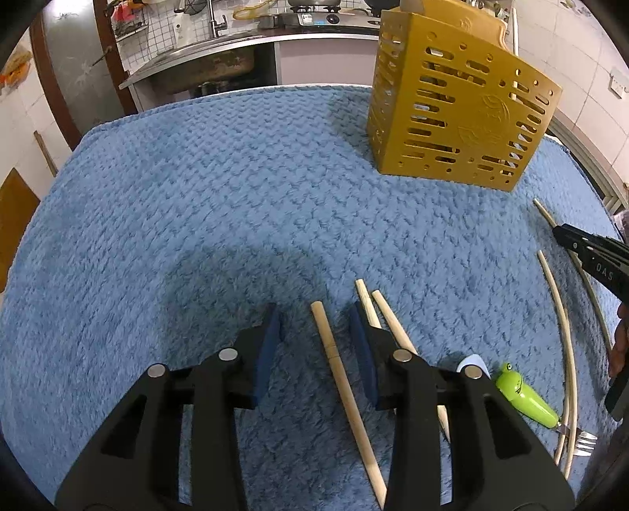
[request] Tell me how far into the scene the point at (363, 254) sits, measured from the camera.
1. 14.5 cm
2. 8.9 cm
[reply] 1.
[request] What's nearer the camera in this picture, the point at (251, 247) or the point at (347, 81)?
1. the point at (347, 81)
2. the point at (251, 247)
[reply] 2.
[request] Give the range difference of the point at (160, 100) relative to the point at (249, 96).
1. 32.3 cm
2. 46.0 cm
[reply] 2.
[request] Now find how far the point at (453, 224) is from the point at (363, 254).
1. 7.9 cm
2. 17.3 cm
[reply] 1.
